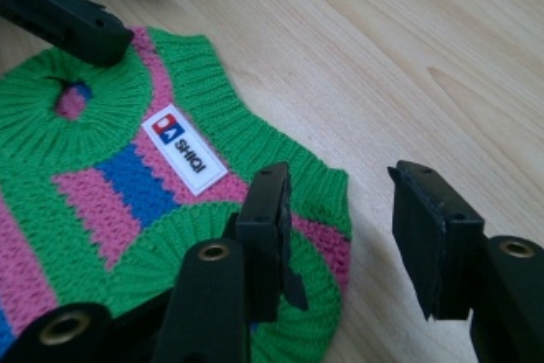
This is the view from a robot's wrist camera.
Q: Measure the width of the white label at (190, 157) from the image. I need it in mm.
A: 14 mm.
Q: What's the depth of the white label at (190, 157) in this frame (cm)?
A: 13.1 cm.
